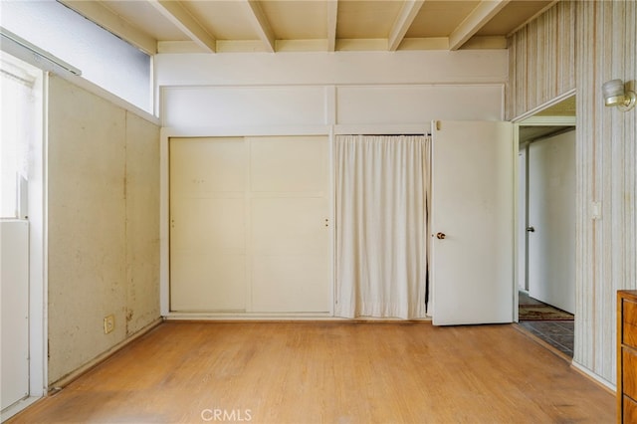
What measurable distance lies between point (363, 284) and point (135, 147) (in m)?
2.57

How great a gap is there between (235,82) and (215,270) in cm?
200

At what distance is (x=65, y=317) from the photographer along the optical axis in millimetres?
2070

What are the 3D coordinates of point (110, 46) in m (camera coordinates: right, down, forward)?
(-1.85, -1.48, 2.72)

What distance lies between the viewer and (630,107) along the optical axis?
6.10 ft

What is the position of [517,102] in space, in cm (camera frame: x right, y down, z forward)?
(196, -109, 301)

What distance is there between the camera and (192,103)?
128 inches

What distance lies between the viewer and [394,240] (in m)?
3.16

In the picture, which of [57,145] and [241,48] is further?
[241,48]

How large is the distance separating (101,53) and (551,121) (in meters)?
4.37

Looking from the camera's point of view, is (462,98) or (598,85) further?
(462,98)

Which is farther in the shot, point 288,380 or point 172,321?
point 172,321

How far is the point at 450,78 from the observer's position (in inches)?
124

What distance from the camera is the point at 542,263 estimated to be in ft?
13.0

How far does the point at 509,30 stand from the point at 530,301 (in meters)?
3.25

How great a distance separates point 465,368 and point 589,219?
4.55 ft

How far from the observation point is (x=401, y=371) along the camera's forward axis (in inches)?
86.8

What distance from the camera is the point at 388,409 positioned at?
1.79m

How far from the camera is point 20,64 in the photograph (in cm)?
184

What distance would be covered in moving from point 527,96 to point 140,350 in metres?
4.14

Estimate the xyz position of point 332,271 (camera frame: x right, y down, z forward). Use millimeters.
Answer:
(151, 618, 3174)
